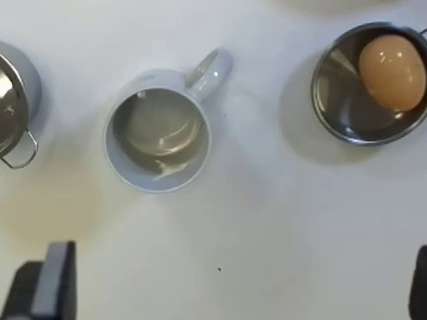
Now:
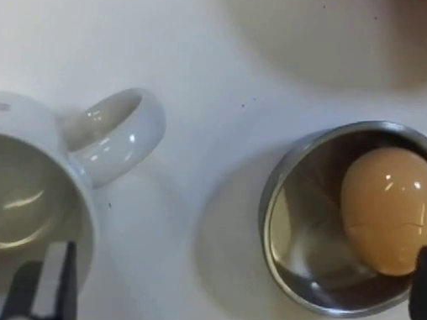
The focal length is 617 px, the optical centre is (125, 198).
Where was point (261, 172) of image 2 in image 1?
[308, 72]
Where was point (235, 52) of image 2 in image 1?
[273, 8]
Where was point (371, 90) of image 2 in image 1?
[363, 4]
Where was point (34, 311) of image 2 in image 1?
on the gripper
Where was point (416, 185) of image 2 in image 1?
[399, 54]
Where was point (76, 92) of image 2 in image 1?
[189, 57]
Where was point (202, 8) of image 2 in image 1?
out of view
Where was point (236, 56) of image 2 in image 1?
[274, 10]
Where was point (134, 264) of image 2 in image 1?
[247, 144]
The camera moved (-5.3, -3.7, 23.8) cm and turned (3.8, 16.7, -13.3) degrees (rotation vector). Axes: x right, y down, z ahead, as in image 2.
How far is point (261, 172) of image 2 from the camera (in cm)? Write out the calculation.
Match in image 1: (308, 72)
Lens distortion: small
Corrected for the turn = (308, 72) rotated by (-3.8, -16.7, 13.3) degrees = (142, 141)
Disparity in x = 142 - 261 = -119 px
Pixels from centre = 142 - 125 = 17 px
Depth = (focal length * move right - pixels from centre * move ahead) / disparity = (617 * (-5.3) - 17 * 23.8) / (-119) = (-3270.1 - 404.6) / (-119) = -3674.7 / (-119) = 30.9 cm
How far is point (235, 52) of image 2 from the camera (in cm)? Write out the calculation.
Match in image 1: (273, 8)
Lens distortion: small
Corrected for the turn = (273, 8) rotated by (-3.8, -16.7, 13.3) degrees = (124, 74)
Disparity in x = 124 - 235 = -111 px
Pixels from centre = 124 - 125 = -1 px
Depth = (focal length * move right - pixels from centre * move ahead) / disparity = (617 * (-5.3) - (-1) * 23.8) / (-111) = (-3270.1 - (-23.8)) / (-111) = -3246.3 / (-111) = 29.2 cm
